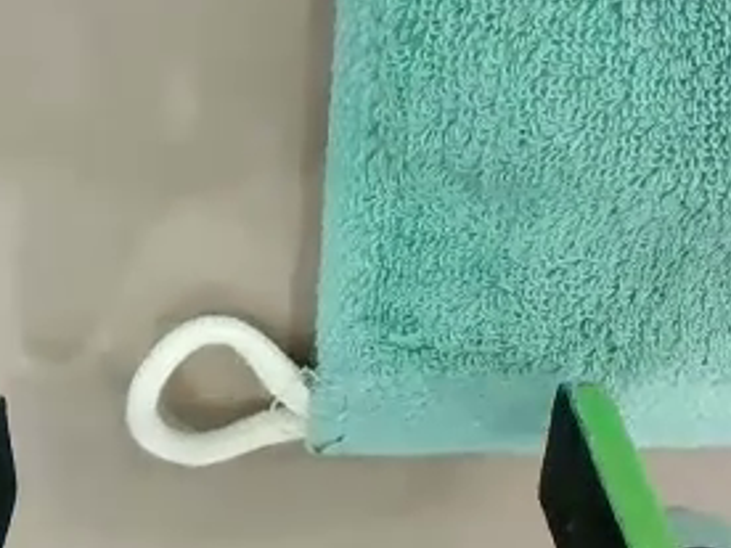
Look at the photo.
Input: Out of pixel (247, 80) and pixel (210, 517), which one is the farther away?
Output: pixel (210, 517)
Input: how far apart pixel (369, 324) and pixel (210, 517)
Output: approx. 5 centimeters
Input: What depth does the camera see pixel (456, 72) at?
Output: approx. 13 centimeters
Input: Say the depth of pixel (199, 326).
Output: approx. 15 centimeters
Input: Estimate the camera's range to pixel (454, 234).
Output: approx. 15 centimeters
Input: I'd like to know the distance between pixel (456, 72) and pixel (199, 326).
Output: approx. 6 centimeters
Input: Distance, pixel (454, 234) to pixel (234, 160)?
Output: approx. 3 centimeters
Input: Depth reading at pixel (234, 160)?
Output: approx. 14 centimeters
